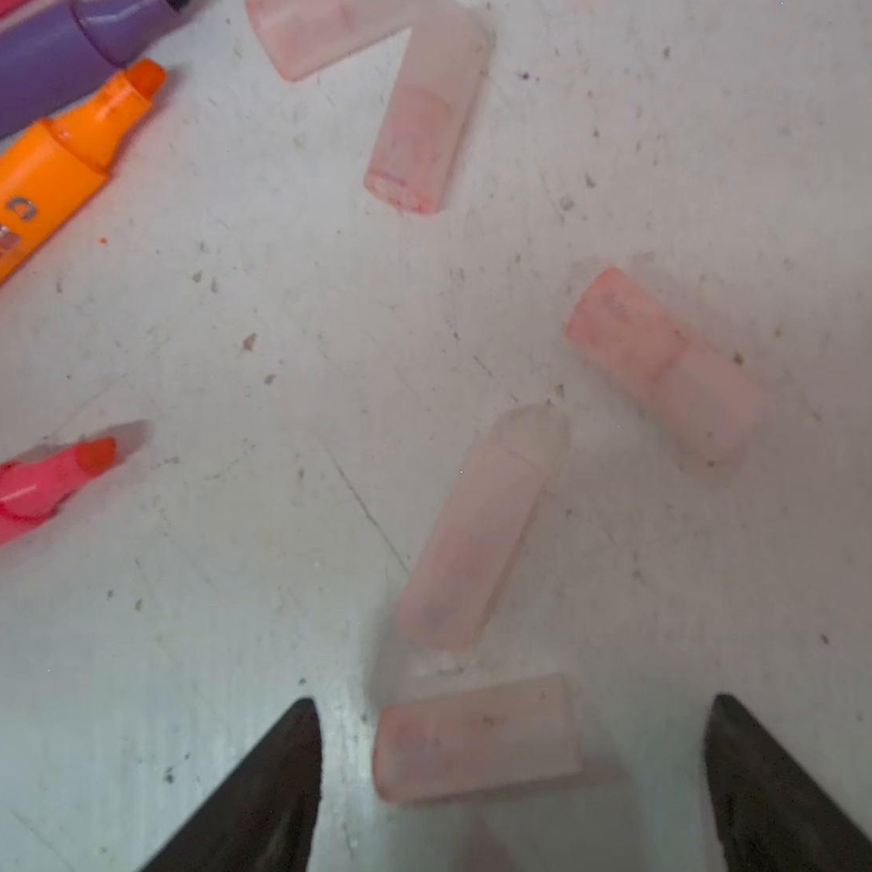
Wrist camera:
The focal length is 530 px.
Q: In a top-bottom mirrored copy of this photo, which side shows the orange pen near (x=47, y=175), right or left? Answer in JSON.
A: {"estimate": "left"}
Q: Would the orange pen near (x=47, y=175) get closer to the centre if the camera's view shifted left? Answer in JSON.
A: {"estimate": "yes"}
Q: Is the purple pen near (x=52, y=59) lost if only the right half of the frame is kept? Answer in JSON.
A: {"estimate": "yes"}
